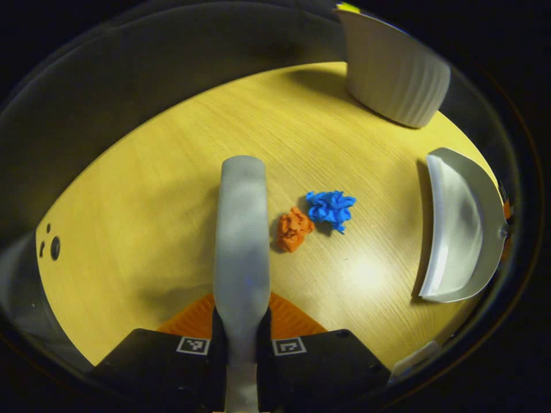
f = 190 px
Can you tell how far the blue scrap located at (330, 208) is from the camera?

0.16 meters

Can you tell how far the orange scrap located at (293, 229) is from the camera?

0.16 meters

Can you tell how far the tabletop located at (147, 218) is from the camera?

0.17 meters

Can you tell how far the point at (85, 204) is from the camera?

0.18 meters

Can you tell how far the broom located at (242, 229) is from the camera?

0.12 meters

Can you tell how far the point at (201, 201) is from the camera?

0.18 meters

